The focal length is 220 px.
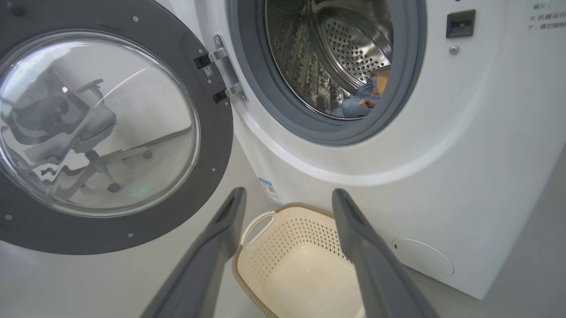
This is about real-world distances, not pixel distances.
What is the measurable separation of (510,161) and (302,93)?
38.0cm

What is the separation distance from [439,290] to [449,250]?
127 millimetres

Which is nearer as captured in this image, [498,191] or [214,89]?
[498,191]

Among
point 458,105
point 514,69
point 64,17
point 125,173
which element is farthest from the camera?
point 125,173

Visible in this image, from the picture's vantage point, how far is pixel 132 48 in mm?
368

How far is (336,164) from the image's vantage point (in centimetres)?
41.6

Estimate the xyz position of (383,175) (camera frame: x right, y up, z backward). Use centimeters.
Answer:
(15.6, -2.6, -34.0)

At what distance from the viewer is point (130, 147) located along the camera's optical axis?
41.2cm

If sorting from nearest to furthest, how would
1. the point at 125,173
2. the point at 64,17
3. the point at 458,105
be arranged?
1. the point at 458,105
2. the point at 64,17
3. the point at 125,173

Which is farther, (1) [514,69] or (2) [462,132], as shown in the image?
(2) [462,132]

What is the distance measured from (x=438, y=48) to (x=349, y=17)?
38.4cm

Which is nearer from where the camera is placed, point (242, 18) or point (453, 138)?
point (453, 138)

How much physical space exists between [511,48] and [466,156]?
0.360 ft

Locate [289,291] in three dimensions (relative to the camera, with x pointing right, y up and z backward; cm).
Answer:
(1.3, -30.8, -50.4)

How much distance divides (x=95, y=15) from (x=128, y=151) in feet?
0.756

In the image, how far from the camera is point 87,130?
36.5 cm

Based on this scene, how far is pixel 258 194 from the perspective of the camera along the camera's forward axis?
82.3 centimetres

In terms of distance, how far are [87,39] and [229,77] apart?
23.7cm

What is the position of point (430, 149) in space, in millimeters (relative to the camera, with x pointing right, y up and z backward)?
(178, 11, -262)

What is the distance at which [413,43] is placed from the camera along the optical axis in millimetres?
218

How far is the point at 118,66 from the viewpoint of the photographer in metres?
0.367

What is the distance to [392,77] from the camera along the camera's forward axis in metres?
0.252

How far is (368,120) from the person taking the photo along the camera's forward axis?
0.309 meters
